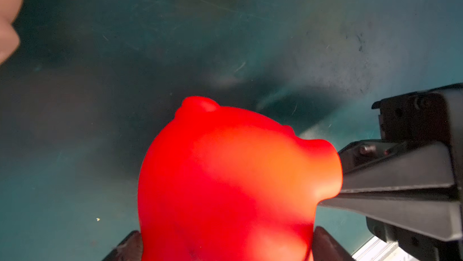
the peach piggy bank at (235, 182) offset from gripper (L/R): Right 4 mm
